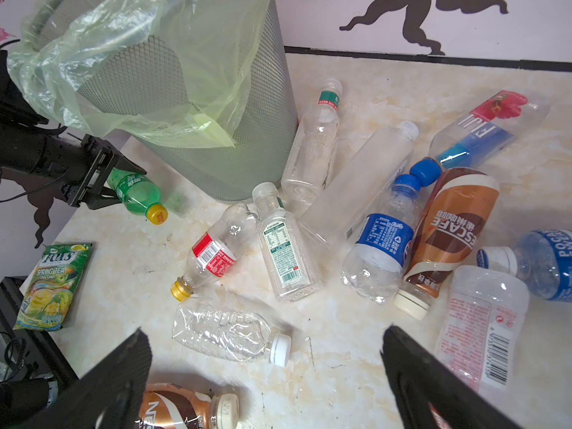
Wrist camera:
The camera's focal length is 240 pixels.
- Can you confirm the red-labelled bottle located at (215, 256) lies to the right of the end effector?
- no
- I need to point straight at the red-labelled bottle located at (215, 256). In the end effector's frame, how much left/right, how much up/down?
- 2.6 inches left / 4.9 inches down
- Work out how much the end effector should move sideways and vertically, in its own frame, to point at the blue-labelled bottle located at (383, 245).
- 5.3 inches right / 2.8 inches down
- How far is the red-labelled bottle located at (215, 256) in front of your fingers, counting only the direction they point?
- 8.2 inches
